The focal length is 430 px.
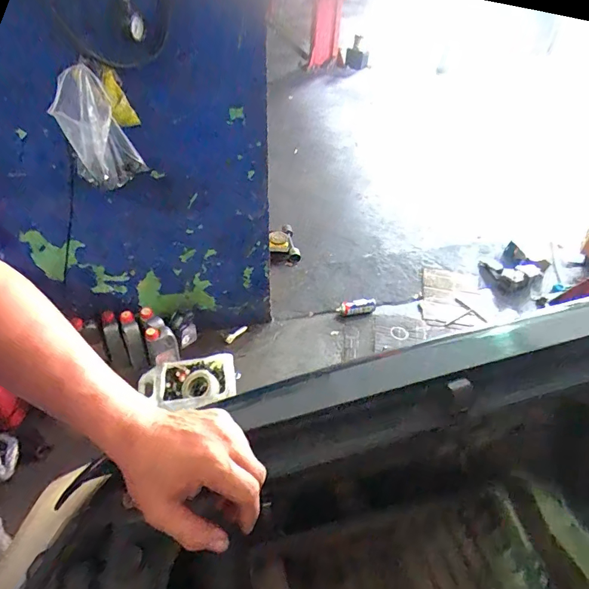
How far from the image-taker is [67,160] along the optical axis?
1295 millimetres

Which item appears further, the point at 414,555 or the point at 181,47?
the point at 181,47

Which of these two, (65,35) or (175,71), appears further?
(175,71)

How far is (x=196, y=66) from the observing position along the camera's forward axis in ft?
4.155

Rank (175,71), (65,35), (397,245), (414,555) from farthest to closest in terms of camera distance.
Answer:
(397,245)
(175,71)
(65,35)
(414,555)

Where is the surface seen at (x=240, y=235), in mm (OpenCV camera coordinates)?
(-213, -232, 1711)

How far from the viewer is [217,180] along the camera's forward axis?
5.082 feet

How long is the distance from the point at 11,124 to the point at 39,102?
11.7 centimetres

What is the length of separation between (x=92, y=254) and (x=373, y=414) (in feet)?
4.522

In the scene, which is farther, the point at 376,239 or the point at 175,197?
the point at 376,239

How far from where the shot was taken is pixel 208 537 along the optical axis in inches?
13.80

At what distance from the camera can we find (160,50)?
1.232 m

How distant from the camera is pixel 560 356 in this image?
1.596 feet

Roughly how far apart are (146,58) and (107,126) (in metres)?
0.224

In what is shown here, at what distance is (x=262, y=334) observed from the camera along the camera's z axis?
1960 millimetres

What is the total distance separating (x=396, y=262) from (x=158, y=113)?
55.50 inches

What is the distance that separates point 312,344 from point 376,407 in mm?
1519

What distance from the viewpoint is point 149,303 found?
173.8 centimetres

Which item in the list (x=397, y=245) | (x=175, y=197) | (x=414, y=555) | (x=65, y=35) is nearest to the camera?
(x=414, y=555)

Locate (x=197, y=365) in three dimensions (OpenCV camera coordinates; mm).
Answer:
(-369, 269, 1646)

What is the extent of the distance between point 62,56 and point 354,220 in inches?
75.88

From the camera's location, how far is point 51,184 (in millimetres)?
1331

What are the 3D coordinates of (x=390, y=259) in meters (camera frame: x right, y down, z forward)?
(0.516, -0.188, 2.331)
